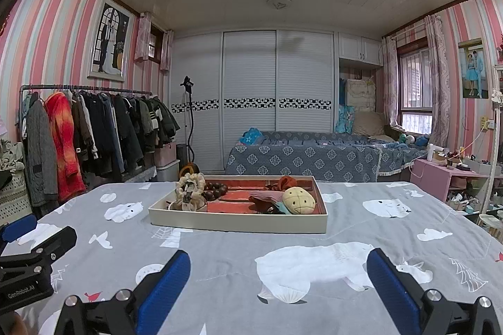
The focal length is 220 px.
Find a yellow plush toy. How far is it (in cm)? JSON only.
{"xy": [298, 201], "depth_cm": 37.3}
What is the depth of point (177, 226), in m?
0.362
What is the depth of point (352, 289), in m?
0.219
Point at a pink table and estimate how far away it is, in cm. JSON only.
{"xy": [449, 173], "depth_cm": 128.2}
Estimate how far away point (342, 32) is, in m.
3.027
